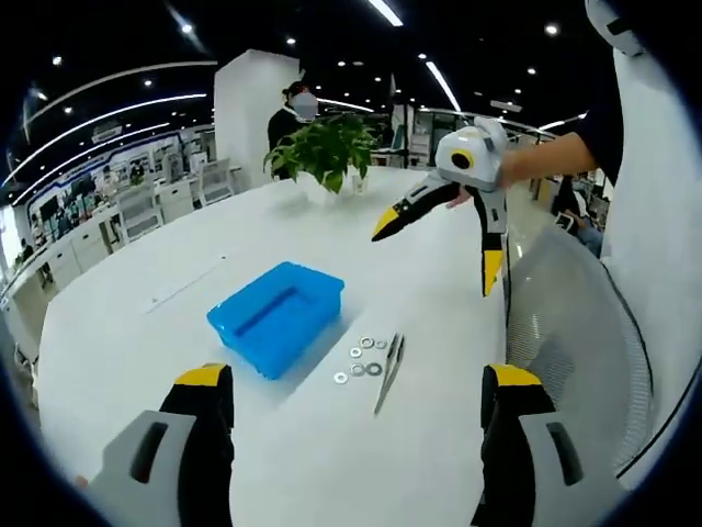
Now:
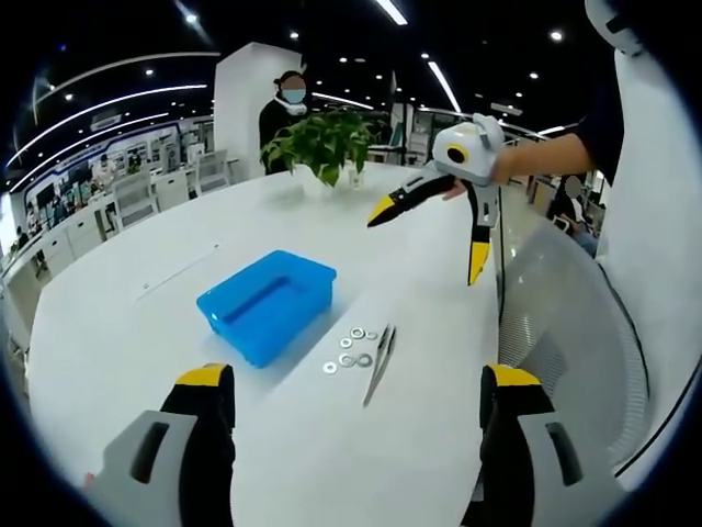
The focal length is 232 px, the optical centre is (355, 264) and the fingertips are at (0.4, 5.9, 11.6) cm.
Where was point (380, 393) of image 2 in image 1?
[390, 401]
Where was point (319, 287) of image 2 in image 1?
[328, 297]
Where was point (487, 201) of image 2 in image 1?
[495, 207]
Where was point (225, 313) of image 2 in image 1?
[235, 326]
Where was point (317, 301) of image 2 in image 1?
[326, 311]
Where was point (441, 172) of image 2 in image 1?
[445, 180]
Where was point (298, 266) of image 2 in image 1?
[307, 277]
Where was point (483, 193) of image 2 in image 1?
[490, 199]
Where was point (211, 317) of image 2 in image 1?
[221, 331]
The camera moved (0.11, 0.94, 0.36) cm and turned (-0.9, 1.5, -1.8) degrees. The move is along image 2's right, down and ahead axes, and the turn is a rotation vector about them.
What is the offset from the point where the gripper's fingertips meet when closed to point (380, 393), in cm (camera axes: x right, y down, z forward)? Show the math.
Match in image 1: (390, 401)
Lens distortion: too large to triangulate
Depth by eye: about 21.7 cm
Right of the camera: about 2.6 cm
Down from the camera: about 13.7 cm
Offset = (right, down, depth) - fingertips = (2.6, 13.7, 21.7) - (0.4, 5.9, 11.6) = (2.2, 7.8, 10.1) cm
If I closed now, would that point be between the fingertips? no
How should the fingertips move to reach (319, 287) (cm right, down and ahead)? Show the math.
Match in image 1: (328, 297)
Lens distortion: small
Without the rotation = (328, 297) rotated by (0.9, -1.5, 1.8) degrees = (321, 292)
Disparity in y = 292 - 287 = 5 px, too small to triangulate
Depth by eye: about 29.8 cm
Right of the camera = (x - centre x) * depth / focal length = (319 - 355) * 29.8 / 232 = -4.6 cm
Down from the camera = (y - centre y) * depth / focal length = (287 - 264) * 29.8 / 232 = 3.0 cm
Offset = (right, down, depth) - fingertips = (-4.6, 3.0, 29.8) - (0.4, 5.9, 11.6) = (-5.0, -2.9, 18.2) cm
If I closed now, would that point be between the fingertips? no
